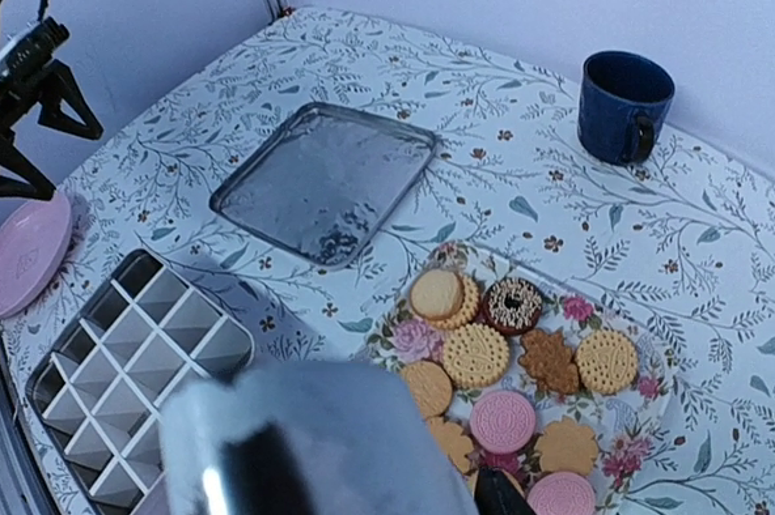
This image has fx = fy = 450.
Query: Which side edge, right or left, could the flowery tray at (x=626, y=417) reach with the shorter sideways trip?
Result: right
Query: Viewed in portrait after an anticlockwise quarter-turn, does the flowery tray at (x=626, y=417) lie toward the bottom or top?
Result: top
Query: Would the mug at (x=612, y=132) mostly fit inside a crop of the image's left half?
Result: no
Query: Which side of the mug is its far side from the gripper, right or left, as the camera sees it?
Result: right
